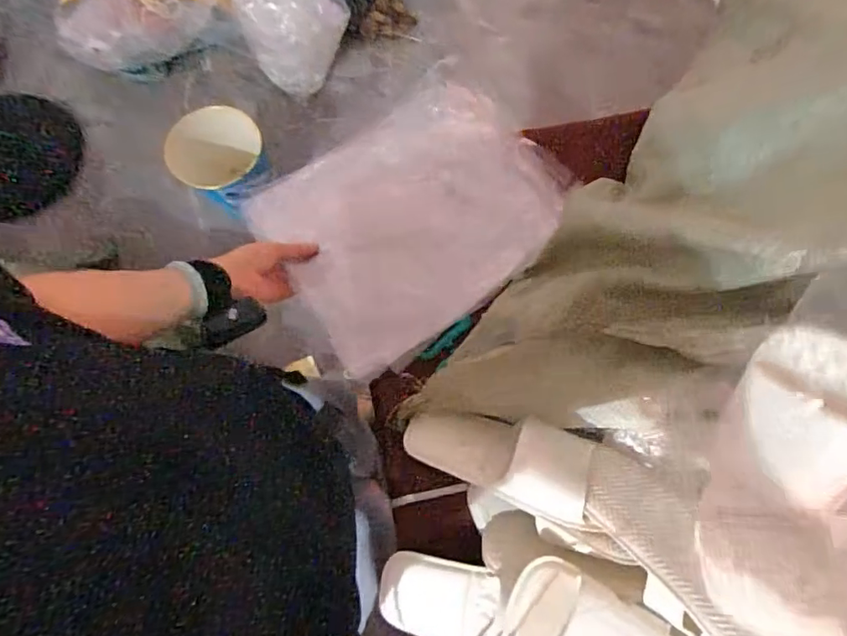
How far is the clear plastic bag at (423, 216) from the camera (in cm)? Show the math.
Opposite edges: (294, 322), (542, 156)
True size ≈ 41.8 cm
Size in the image = √((542 - 294)² + (322 - 156)²) = 298 px
Focal length ≈ 520 px
Distance from the camera = focal length × true size / size in the image = 520 × 41.8 / 298 = 72.9 cm
